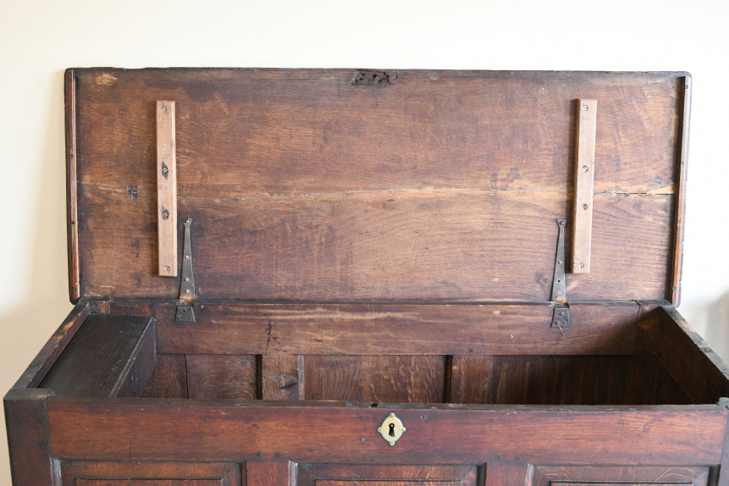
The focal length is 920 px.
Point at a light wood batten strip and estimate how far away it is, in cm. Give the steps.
Location: (167, 187)
Opposite edges: (165, 101), (168, 275)
Apparent span = √((168 - 165)² + (275 - 101)²) = 174 px
Physical span ≈ 34.4 cm
Distance from the camera = focal length × physical span / apparent span = 920 × 34.4 / 174 = 181.9 cm
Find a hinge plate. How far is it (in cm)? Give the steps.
Location: (560, 283)
Opposite edges: (560, 219), (560, 329)
Apparent span = 329 - 219 = 110 px
Physical span ≈ 22.4 cm
Distance from the camera = focal length × physical span / apparent span = 920 × 22.4 / 110 = 187.3 cm
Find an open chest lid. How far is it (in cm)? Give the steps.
Location: (375, 183)
Opposite edges: (70, 183), (680, 183)
Apparent span = 680 - 70 = 610 px
Physical span ≈ 121.9 cm
Distance from the camera = focal length × physical span / apparent span = 920 × 121.9 / 610 = 183.8 cm
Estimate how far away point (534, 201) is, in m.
1.857
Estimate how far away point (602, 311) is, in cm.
187.6
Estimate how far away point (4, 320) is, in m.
1.942
